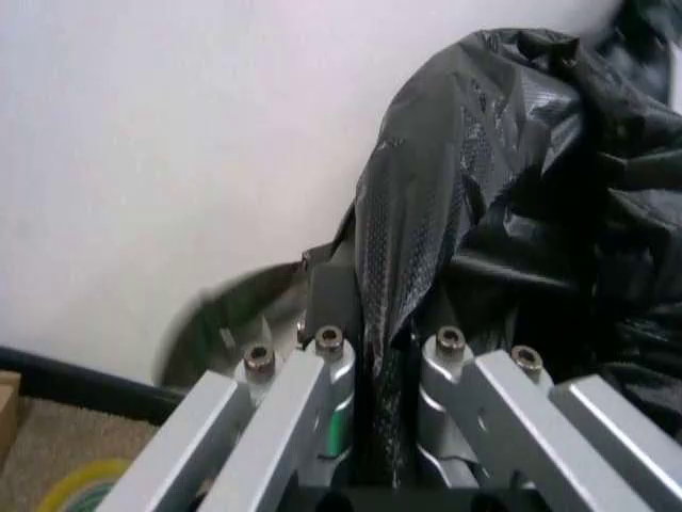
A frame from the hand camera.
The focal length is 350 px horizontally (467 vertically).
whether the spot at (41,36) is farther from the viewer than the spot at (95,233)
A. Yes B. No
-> B
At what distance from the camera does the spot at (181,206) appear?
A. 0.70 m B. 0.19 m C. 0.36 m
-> C
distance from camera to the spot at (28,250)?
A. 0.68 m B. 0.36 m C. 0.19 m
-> B
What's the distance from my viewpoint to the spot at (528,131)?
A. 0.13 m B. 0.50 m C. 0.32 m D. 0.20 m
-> A
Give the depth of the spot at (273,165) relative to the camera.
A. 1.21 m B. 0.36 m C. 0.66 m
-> B
